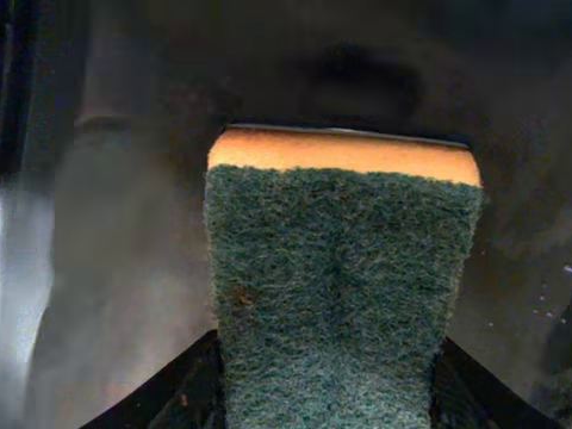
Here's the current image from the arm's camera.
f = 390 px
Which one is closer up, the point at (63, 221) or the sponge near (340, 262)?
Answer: The sponge near (340, 262).
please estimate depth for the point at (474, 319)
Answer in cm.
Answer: The depth is 10.3 cm.
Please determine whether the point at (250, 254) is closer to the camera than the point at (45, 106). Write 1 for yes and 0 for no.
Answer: 1
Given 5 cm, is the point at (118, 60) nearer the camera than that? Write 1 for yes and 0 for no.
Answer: 0
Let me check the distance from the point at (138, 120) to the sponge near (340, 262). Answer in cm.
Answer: roughly 6.4 cm
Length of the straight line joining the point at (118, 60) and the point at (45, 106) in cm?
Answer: Best guess: 2.3 cm.
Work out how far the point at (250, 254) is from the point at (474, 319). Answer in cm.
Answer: About 6.8 cm.
